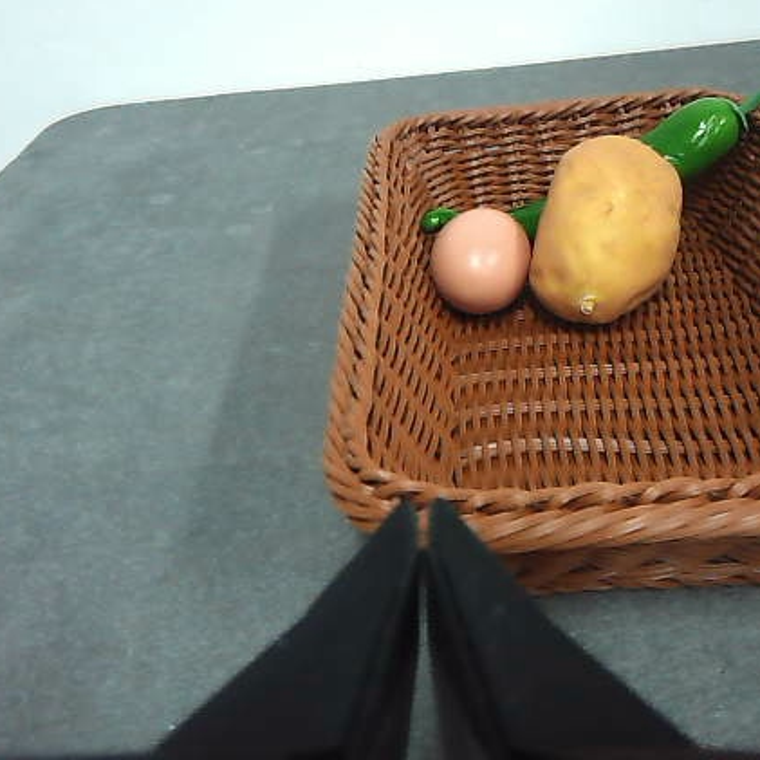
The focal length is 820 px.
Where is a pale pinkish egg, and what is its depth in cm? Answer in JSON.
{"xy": [481, 260], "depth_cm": 33.7}
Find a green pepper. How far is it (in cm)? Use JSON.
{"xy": [697, 134], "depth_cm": 38.9}
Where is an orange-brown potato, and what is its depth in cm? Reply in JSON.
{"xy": [607, 226], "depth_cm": 31.1}
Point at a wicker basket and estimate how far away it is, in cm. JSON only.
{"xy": [410, 417], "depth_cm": 27.1}
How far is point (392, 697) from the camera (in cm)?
9.5
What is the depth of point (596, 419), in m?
0.30
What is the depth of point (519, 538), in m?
0.19
